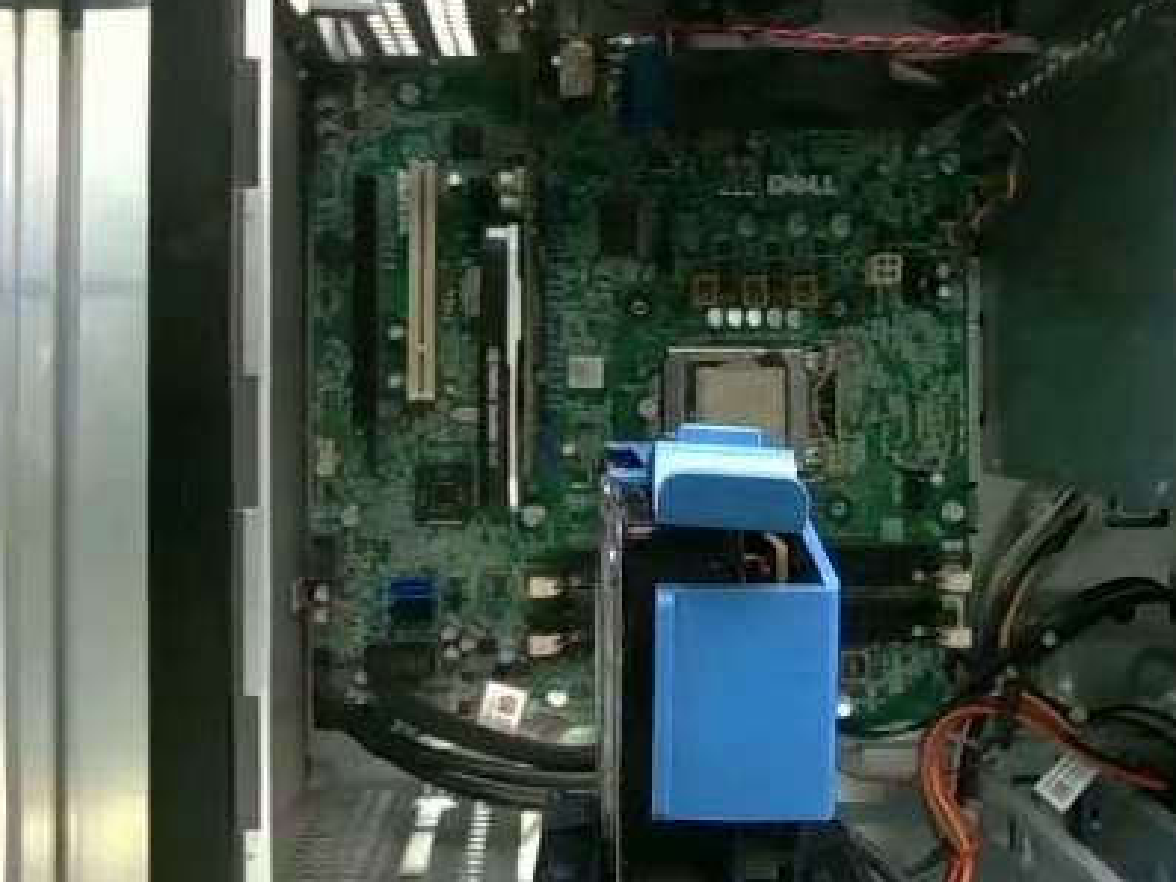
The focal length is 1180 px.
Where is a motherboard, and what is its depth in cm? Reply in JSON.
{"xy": [611, 244], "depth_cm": 43.2}
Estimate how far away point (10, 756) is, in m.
0.43
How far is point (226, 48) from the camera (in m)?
0.27
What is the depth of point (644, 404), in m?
0.43
